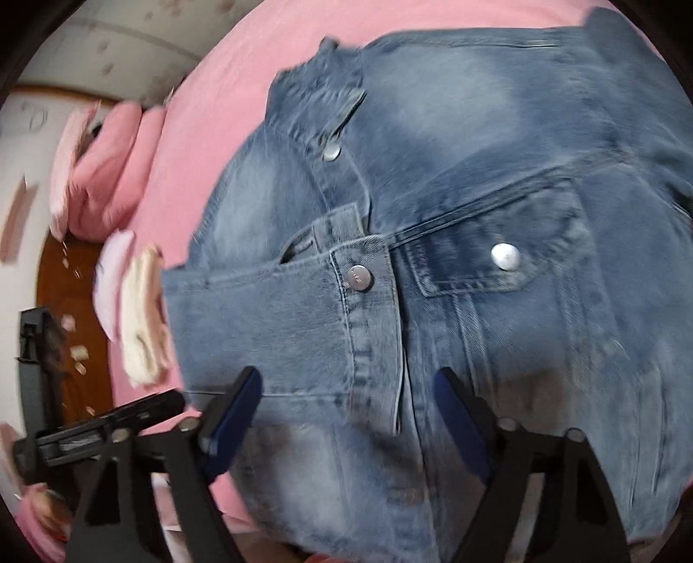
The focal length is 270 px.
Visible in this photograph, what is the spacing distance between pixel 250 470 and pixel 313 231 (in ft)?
0.990

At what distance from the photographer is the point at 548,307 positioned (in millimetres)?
124

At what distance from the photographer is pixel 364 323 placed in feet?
0.640

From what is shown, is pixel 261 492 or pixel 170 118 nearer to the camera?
pixel 261 492

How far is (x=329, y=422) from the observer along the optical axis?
0.212 meters

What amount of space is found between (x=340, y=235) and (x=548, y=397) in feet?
0.627

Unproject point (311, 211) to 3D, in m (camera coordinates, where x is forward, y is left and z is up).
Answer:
(0.240, 0.030, 0.079)

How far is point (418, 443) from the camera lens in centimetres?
16.8

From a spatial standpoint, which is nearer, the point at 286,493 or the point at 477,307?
the point at 477,307

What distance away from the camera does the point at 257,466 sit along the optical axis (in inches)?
10.58

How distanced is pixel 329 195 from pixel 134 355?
561mm

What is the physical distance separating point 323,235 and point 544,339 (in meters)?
0.182

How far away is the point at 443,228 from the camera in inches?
6.46

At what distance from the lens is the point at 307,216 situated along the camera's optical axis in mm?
242

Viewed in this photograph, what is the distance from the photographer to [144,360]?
0.423 metres

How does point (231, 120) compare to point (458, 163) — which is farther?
point (231, 120)

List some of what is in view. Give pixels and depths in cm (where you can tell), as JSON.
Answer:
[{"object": "brown wooden door", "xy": [65, 303]}, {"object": "cream cloth", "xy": [143, 320], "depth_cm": 43.5}, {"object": "jacket", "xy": [497, 173], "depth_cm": 14.1}]

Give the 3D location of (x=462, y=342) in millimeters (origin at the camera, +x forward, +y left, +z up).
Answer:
(156, -76, -29)
